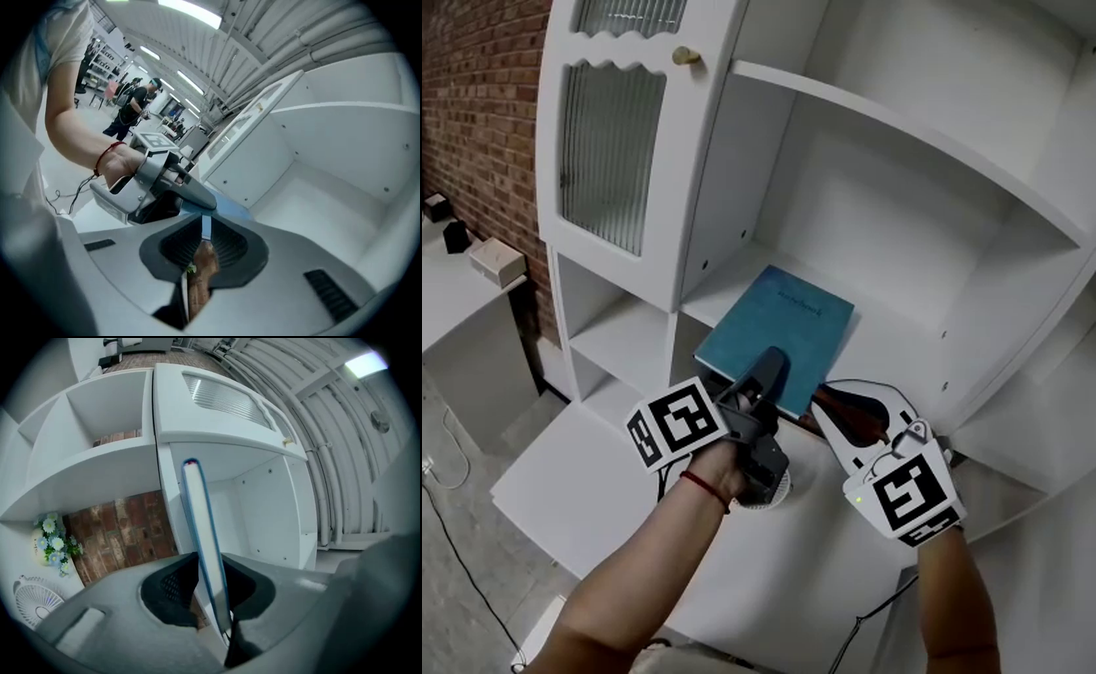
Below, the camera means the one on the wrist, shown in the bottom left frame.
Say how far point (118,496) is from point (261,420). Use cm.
about 46.6 centimetres
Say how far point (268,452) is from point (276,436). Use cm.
about 6.1 centimetres
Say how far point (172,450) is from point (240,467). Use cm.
about 23.3 centimetres
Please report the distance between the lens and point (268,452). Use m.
about 0.210 metres
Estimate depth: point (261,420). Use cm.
about 20.4 centimetres
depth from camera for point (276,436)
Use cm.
about 20.2 centimetres
